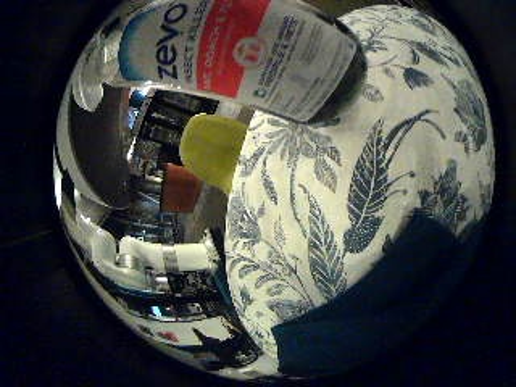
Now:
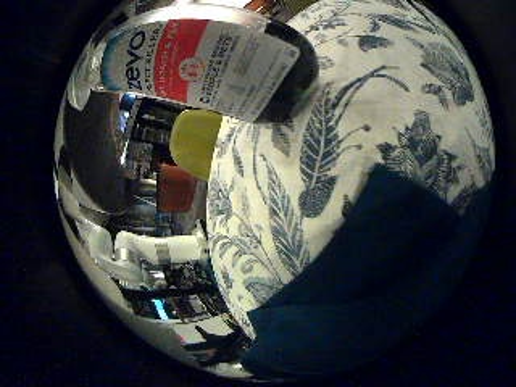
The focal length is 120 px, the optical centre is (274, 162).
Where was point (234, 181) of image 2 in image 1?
[264, 207]
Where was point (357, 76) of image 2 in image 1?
[405, 117]
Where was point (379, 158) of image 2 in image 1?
[419, 204]
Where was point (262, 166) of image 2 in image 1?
[301, 198]
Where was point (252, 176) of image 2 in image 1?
[288, 206]
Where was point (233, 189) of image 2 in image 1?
[262, 215]
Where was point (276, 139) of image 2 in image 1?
[320, 171]
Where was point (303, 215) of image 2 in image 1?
[347, 250]
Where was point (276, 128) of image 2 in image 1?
[320, 159]
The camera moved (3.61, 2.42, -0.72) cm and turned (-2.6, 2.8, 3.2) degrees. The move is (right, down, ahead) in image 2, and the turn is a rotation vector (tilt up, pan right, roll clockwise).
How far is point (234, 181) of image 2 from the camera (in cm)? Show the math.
Same point in image 1: (264, 207)
Lens distortion: small
With the camera's turn undone = (264, 207) rotated by (2.6, -2.8, -3.2) degrees = (261, 202)
Parallax in x = 261 - 234 = 27 px
Pixels from centre = 261 - 274 = -13 px
Depth = (focal length * move right - pixels from centre * move ahead) / parallax = (120 * 3.61 - (-13) * (-0.72)) / 27 = (433.2 - 9.36) / 27 = 423.84 / 27 = 15.7 cm
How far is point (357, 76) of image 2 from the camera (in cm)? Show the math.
Same point in image 1: (405, 117)
Lens distortion: too large to triangulate
Estimated depth: about 7.3 cm
